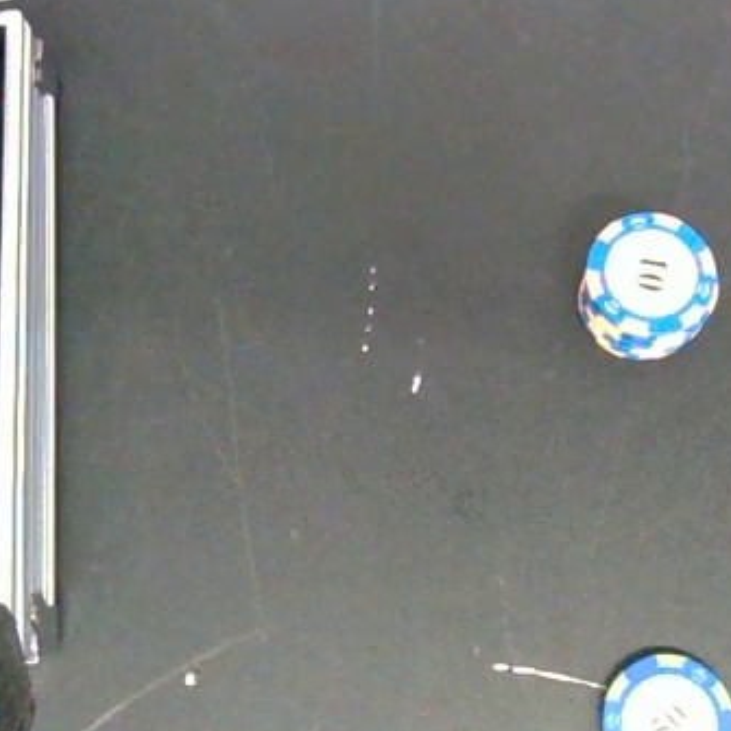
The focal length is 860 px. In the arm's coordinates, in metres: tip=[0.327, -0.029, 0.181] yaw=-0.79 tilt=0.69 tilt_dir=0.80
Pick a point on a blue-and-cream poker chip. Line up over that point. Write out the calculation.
Blue-and-cream poker chip: pixel (666, 710)
Spot straight below the gripper: (431, 618)
Error right in the picture ~ 0.069 m
Error up in the picture ~ -0.027 m
Picture right, in the arm's axes = (cos(yaw), sin(yaw)) = (cos(-0.79), sin(-0.79)) = (0.704, -0.710)
Picture up, in the arm's axes = (-sin(yaw), cos(yaw)) = (0.710, 0.704)
Move = error right * picture right + error up * picture up = 0.069 * (0.704, -0.710) + (-0.027) * (0.710, 0.704) = (0.029, -0.068) m
Target = tip + move = (0.327, -0.029) + (0.029, -0.068) = (0.356, -0.097) m
Length of the move = sqrt(0.029**2 + (-0.068)**2) = 0.074 m
Already lined up (within 0.02 m)? 0.074 >= 0.02, so no
